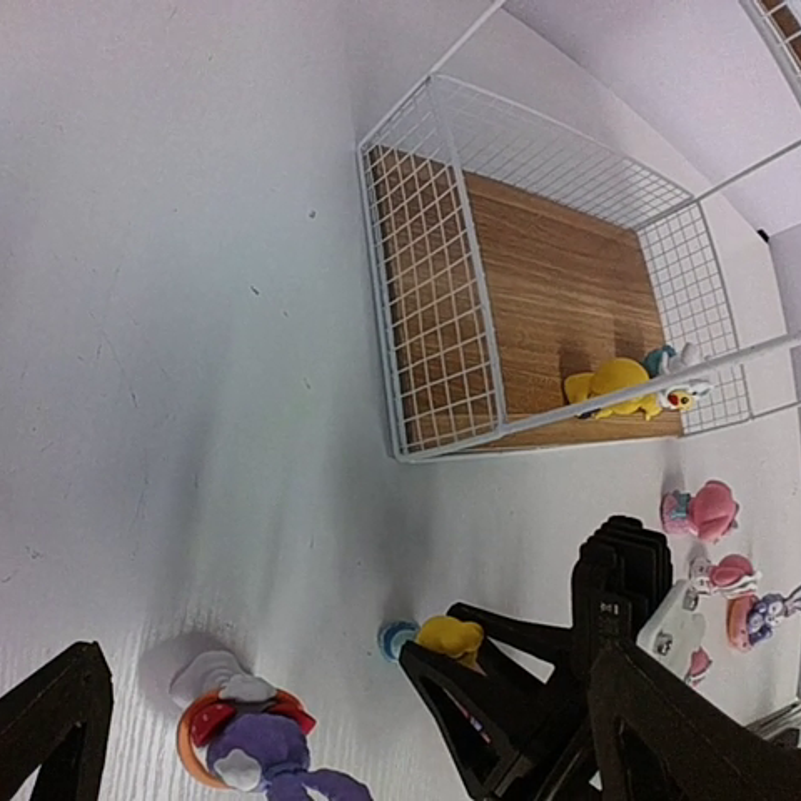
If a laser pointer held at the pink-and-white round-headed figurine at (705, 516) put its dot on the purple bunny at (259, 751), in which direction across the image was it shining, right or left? Left.
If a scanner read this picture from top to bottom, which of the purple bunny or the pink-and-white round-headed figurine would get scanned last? The purple bunny.
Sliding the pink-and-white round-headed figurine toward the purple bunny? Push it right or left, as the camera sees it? Left.
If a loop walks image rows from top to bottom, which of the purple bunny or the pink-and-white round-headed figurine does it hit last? The purple bunny.
